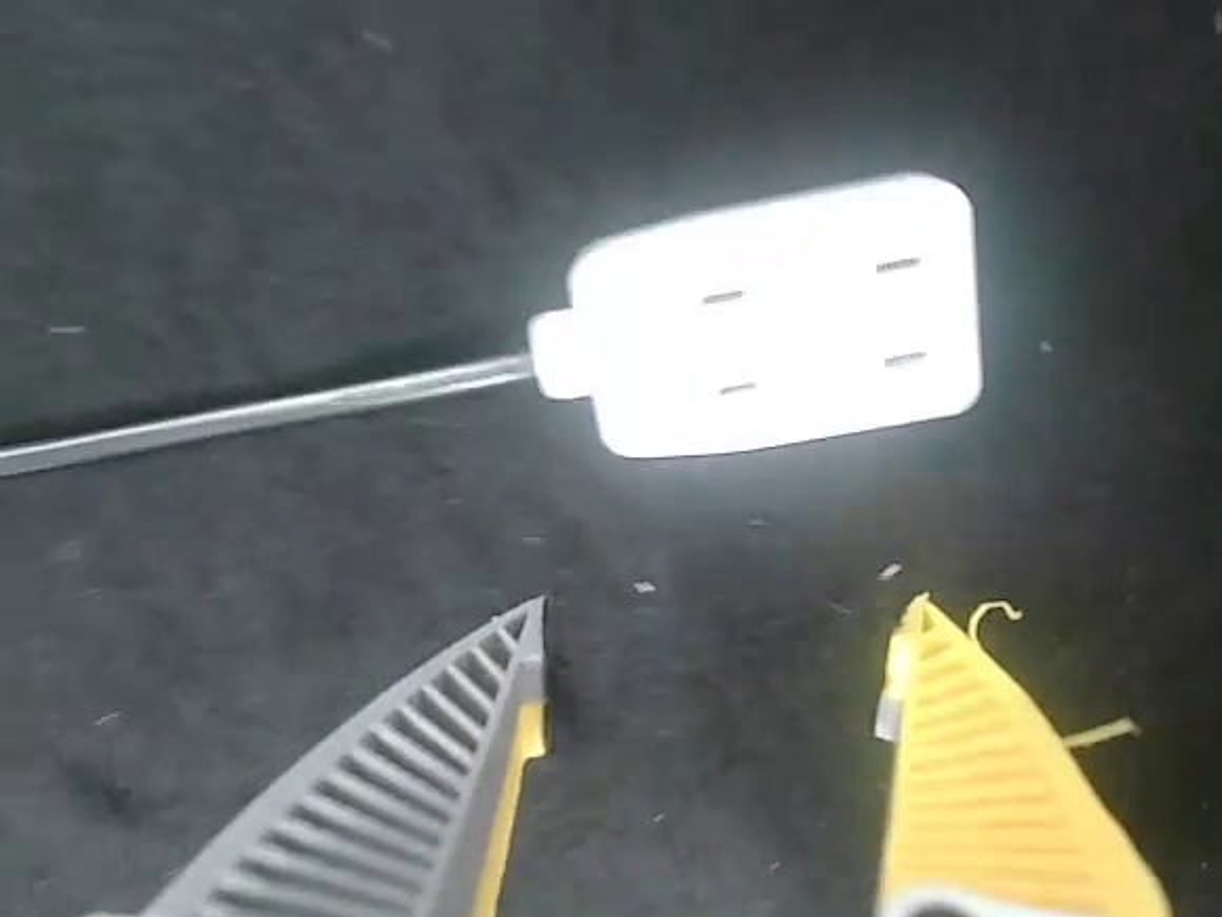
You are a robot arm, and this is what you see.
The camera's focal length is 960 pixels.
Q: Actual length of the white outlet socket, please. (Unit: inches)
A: Approx. 2.3 inches
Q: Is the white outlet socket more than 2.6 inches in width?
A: Nope
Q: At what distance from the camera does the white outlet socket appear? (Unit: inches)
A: Approx. 4.8 inches
